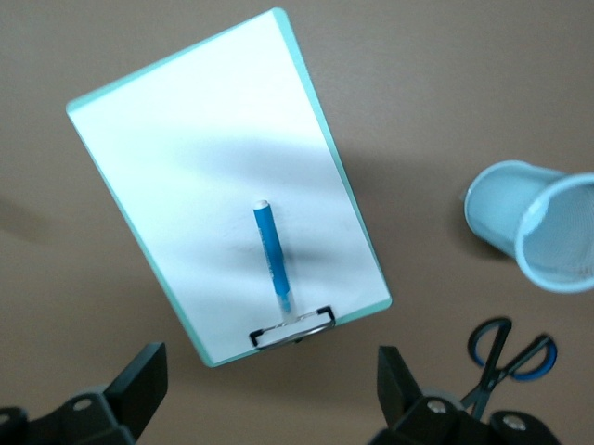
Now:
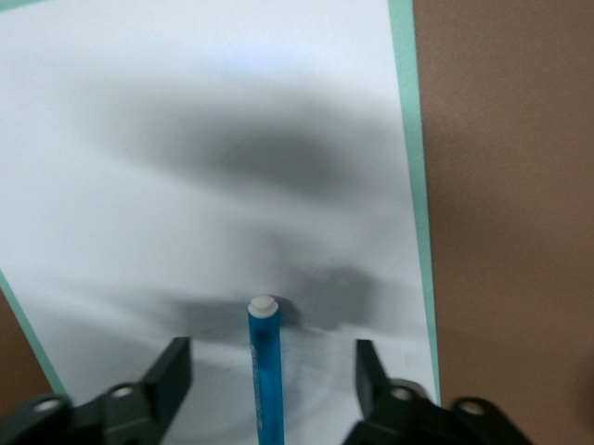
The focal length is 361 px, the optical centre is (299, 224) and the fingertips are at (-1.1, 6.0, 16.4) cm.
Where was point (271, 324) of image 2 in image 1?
[266, 212]
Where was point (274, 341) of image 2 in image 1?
[270, 220]
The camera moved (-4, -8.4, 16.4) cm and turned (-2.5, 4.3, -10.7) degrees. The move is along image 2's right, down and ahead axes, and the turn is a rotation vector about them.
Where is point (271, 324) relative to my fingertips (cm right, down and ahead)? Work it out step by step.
Same point in image 1: (266, 212)
Lens distortion: small
With the camera's turn undone = (266, 212) rotated by (2.5, -4.3, 10.7) degrees = (243, 188)
Disparity in y = 188 − 324 = -136 px
Pixels from centre = 188 − 224 = -36 px
Depth = (focal length × move down − pixels from centre × move ahead) ÷ disparity = (361 × (-8.4) − (-36) × 16.4) ÷ (-136) = (-3032.4 − (-590.4)) ÷ (-136) = -2442 ÷ (-136) = 18.0 cm
Right of the camera = (x − centre x) × depth ÷ focal length = (271 − 299) × 18.0 ÷ 361 = -1.4 cm
Down from the camera = (y − centre y) × depth ÷ focal length = (324 − 224) × 18.0 ÷ 361 = 5.0 cm
From the fingertips = (right, down, depth) − fingertips = (-1.4, 5.0, 18.0) − (-1.1, 6.0, 16.4) = (-0.3, -1.0, 1.6) cm
Between the fingers? no
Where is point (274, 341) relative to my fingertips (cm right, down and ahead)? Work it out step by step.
Same point in image 1: (270, 220)
Lens distortion: small
With the camera's turn undone = (270, 220) rotated by (2.5, -4.3, 10.7) degrees = (245, 196)
Disparity in y = 196 − 341 = -145 px
Pixels from centre = 196 − 224 = -28 px
Depth = (focal length × move down − pixels from centre × move ahead) ÷ disparity = (361 × (-8.4) − (-28) × 16.4) ÷ (-145) = (-3032.4 − (-459.2)) ÷ (-145) = -2573.2 ÷ (-145) = 17.7 cm
Right of the camera = (x − centre x) × depth ÷ focal length = (274 − 299) × 17.7 ÷ 361 = -1.2 cm
Down from the camera = (y − centre y) × depth ÷ focal length = (341 − 224) × 17.7 ÷ 361 = 5.7 cm
From the fingertips = (right, down, depth) − fingertips = (-1.2, 5.7, 17.7) − (-1.1, 6.0, 16.4) = (-0.1, -0.3, 1.3) cm
Between the fingers? maybe
